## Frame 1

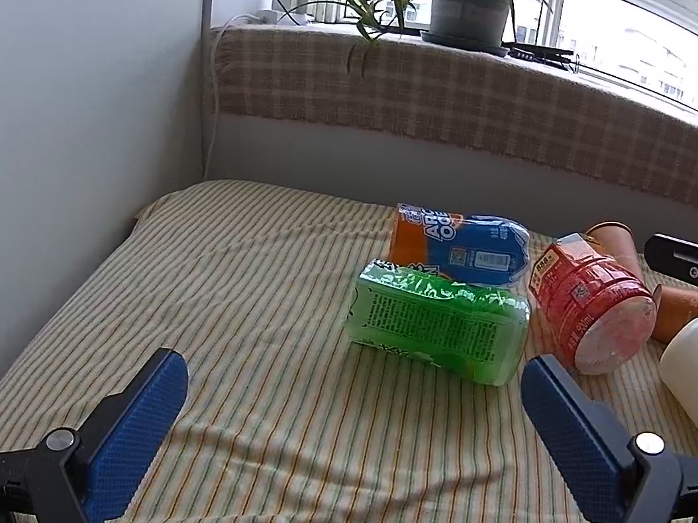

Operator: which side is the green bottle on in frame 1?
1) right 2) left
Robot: 1)
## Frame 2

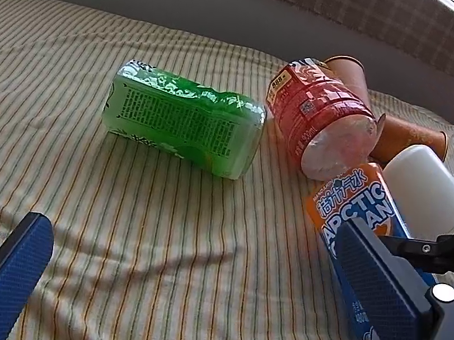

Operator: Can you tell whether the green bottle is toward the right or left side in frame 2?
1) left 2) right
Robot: 1)
